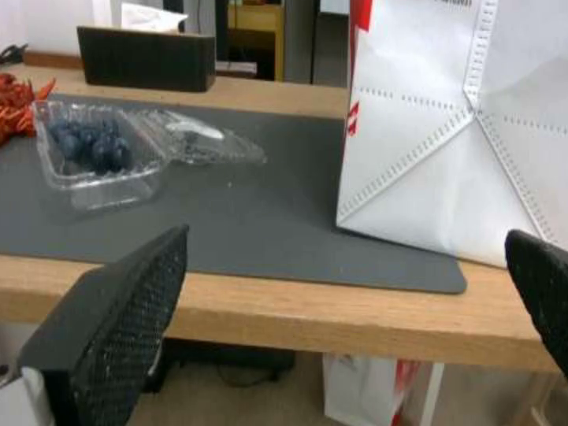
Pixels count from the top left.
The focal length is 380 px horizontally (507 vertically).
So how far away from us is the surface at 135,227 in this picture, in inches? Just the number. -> 13.8
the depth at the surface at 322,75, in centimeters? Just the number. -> 267.4
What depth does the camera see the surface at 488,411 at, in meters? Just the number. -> 1.233
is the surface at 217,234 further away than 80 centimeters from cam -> no
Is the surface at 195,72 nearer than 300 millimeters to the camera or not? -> no
